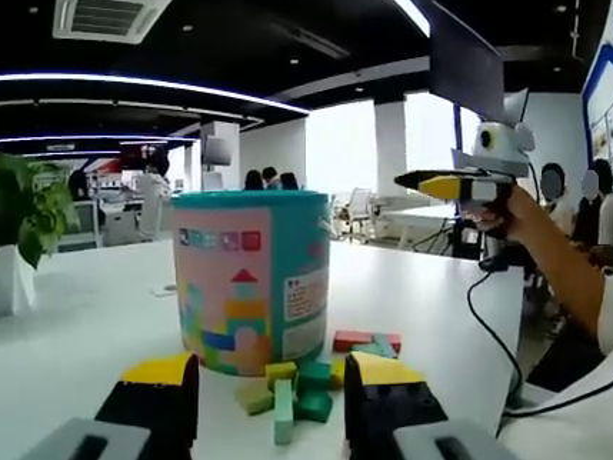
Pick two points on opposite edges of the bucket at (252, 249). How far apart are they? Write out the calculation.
Real size ≈ 17.2 cm
Edge pixels: (177, 284), (327, 281)
Size in the image = sqrt((327 - 177)^2 + (284 - 281)^2) = 150 px
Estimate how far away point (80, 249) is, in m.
2.443
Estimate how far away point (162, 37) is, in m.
3.005
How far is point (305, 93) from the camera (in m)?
5.180
